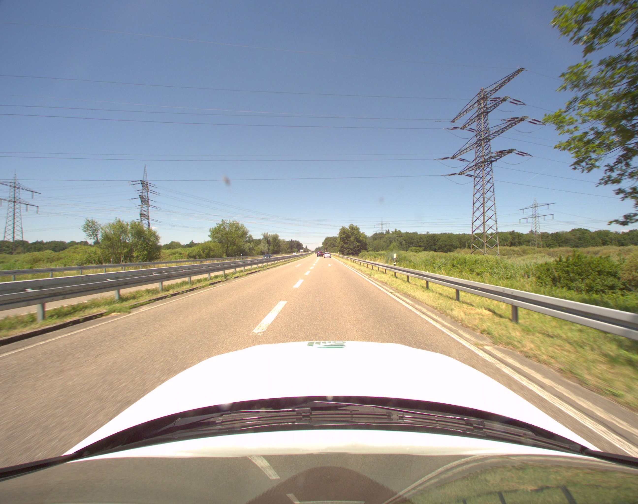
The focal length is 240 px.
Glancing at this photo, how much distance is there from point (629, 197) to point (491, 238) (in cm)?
3185

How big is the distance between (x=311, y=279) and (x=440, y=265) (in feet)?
57.9

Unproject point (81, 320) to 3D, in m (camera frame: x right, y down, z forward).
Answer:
(-5.61, 1.59, 5.53)

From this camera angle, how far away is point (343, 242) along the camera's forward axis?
7960 centimetres

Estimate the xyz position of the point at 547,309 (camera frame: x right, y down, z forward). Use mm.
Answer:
(3627, 942, 3863)

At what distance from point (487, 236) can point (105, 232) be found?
175 ft

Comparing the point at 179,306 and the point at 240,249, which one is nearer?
the point at 179,306

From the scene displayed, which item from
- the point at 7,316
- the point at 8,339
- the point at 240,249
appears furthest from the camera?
the point at 240,249

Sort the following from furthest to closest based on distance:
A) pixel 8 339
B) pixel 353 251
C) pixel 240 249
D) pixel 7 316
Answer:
pixel 353 251 > pixel 240 249 > pixel 7 316 > pixel 8 339

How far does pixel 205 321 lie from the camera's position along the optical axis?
214 inches

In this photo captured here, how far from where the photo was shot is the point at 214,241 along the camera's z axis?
7087 cm

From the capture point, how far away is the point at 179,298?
847 cm

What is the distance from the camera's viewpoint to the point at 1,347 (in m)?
4.15

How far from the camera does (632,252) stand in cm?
1568

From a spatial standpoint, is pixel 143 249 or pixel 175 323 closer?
pixel 175 323

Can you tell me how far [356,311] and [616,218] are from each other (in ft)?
23.2

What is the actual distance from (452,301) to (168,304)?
8265 mm

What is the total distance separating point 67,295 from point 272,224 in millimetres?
59620

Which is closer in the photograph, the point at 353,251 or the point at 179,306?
the point at 179,306

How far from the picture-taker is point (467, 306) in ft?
19.4

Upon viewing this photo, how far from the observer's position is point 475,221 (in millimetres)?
32529

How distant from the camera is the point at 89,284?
23.4 feet

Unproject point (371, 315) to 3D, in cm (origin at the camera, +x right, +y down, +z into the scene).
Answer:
(113, 152, 569)
